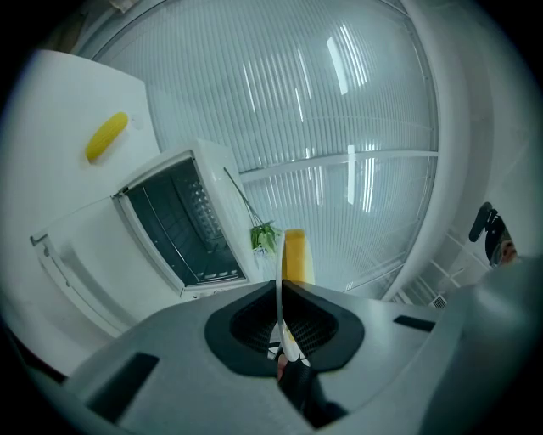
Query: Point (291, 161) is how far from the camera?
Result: Depth: 46.0 cm.
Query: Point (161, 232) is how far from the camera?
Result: Depth: 29.3 cm.
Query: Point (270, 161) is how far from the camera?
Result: Depth: 45.3 cm.
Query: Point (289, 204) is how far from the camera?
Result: Depth: 54.9 cm.
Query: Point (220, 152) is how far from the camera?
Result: Depth: 27.4 cm.
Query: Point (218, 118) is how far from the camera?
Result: Depth: 35.9 cm.
